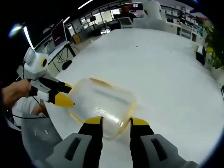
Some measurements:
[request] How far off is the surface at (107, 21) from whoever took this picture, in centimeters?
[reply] 350.2
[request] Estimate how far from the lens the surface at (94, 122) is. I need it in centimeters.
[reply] 8.9
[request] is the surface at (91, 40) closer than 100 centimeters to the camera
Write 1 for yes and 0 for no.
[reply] 0
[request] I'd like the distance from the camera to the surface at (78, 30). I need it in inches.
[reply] 140.0
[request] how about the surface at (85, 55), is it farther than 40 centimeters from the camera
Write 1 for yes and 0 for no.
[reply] 1
